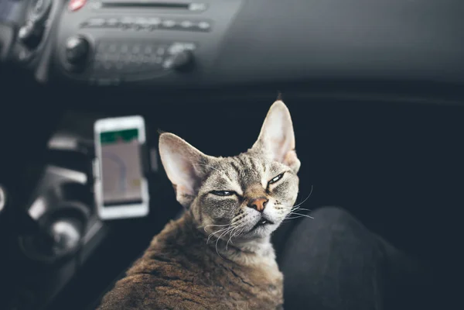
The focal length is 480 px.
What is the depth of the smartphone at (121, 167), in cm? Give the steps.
Opposite edges: (117, 117), (123, 218)
Real size across the view ~ 16.5 cm
Apparent size = sqrt((123 - 117)**2 + (218 - 117)**2) = 101 px
Distance from the camera = focal length * real size / apparent size = 480 * 16.5 / 101 = 78.4 cm
